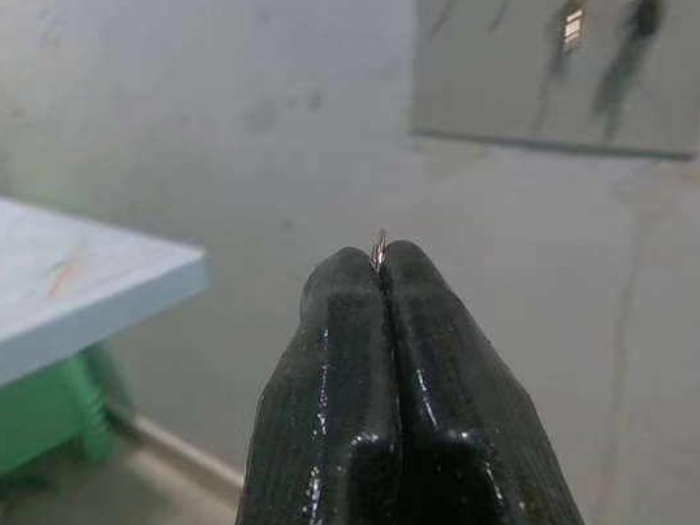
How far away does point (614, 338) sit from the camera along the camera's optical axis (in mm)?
563

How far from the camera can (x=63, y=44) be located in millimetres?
912

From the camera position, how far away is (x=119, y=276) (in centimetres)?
54.0

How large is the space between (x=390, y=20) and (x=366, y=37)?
0.123ft

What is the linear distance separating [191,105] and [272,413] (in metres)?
0.830

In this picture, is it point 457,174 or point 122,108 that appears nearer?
point 457,174

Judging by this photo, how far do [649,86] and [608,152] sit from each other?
66mm

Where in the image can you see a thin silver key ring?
(379, 247)

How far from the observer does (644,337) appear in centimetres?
54.7

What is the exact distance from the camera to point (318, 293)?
8.2 centimetres

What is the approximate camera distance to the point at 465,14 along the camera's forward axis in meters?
0.530

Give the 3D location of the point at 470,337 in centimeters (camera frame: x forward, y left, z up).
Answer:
(7.1, -1.6, -1.0)

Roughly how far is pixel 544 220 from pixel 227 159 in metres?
0.482

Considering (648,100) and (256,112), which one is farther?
(256,112)

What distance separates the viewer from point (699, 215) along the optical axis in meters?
0.482

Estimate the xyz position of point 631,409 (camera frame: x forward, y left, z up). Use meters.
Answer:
(0.580, -0.301, -0.157)

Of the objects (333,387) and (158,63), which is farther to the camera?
(158,63)

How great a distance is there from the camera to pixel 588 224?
1.760 ft
